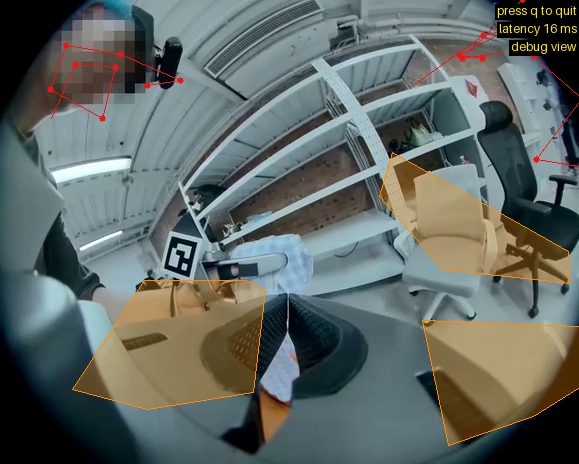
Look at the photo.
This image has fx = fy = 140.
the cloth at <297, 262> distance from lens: 0.21 m
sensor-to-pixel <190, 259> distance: 0.16 m
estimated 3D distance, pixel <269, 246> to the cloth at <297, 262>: 0.05 m
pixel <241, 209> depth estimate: 2.03 m
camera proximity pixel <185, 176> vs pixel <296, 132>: Pixel <296, 132>
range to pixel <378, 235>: 1.50 m
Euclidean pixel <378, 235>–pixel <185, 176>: 3.41 m
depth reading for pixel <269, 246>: 0.22 m
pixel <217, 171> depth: 1.53 m
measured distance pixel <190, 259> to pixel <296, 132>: 1.79 m
